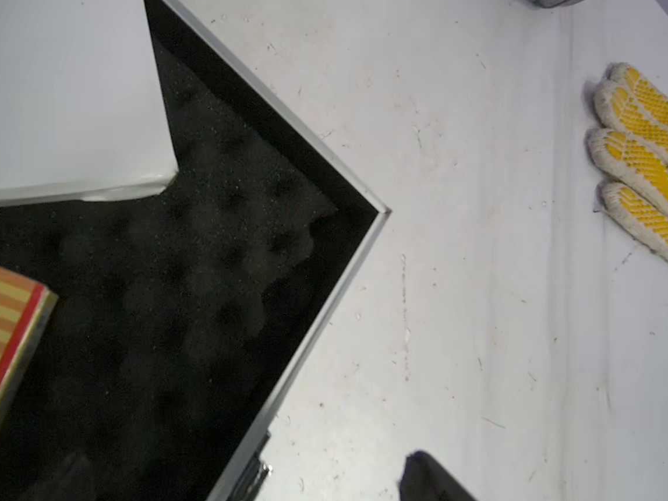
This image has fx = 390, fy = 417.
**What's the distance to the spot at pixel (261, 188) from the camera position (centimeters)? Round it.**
Approximately 15 cm.

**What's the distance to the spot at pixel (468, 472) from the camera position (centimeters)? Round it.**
Approximately 19 cm.

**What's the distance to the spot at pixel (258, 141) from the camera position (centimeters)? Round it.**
Approximately 15 cm.

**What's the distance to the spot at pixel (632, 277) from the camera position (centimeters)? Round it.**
Approximately 28 cm.

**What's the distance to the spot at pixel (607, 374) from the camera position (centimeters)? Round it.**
Approximately 25 cm.

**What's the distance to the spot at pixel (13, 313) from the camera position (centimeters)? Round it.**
Approximately 9 cm.

